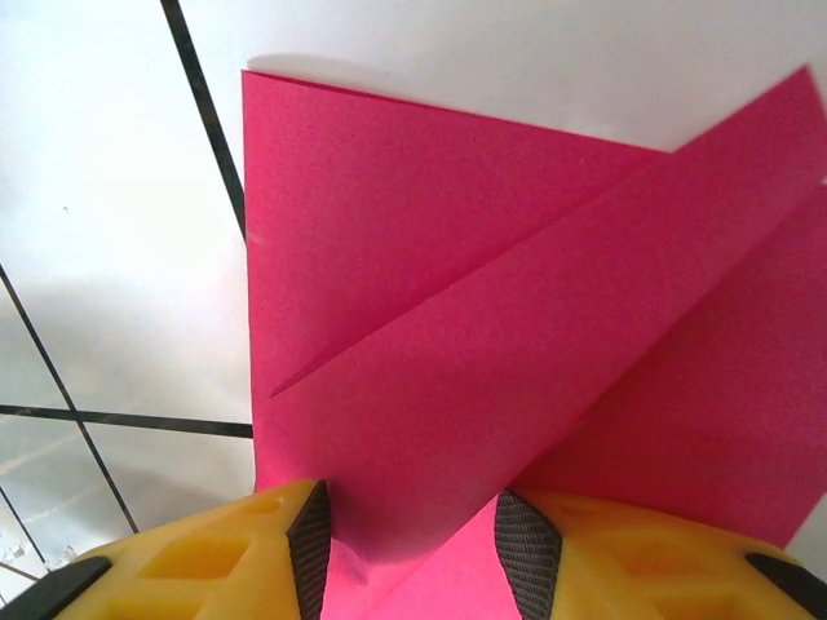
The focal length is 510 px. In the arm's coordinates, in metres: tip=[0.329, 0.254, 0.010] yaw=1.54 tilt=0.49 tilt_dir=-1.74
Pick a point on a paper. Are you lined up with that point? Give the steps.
Paper: pixel (452, 323)
Where the gripper would land: (424, 503)
Offset right in the picture ≈ 0.006 m
Offset up in the picture ≈ 0.037 m
Picture right, in the arm's axes = (cos(yaw), sin(yaw)) = (cos(1.54), sin(1.54)) = (0.031, 1.000)
Picture up, in the arm's axes = (-sin(yaw), cos(yaw)) = (-1.000, 0.031)
Move = offset right × picture right + offset up × picture up = 0.006 × (0.031, 1.000) + 0.037 × (-1.000, 0.031) = (-0.037, 0.007) m
Goal = tip + move = (0.329, 0.254) + (-0.037, 0.007) = (0.292, 0.261) m
Length of the move = √((-0.037)² + 0.007²) = 0.038 m
Lined up (within 0.02 m)? 0.038 ≥ 0.02, so no
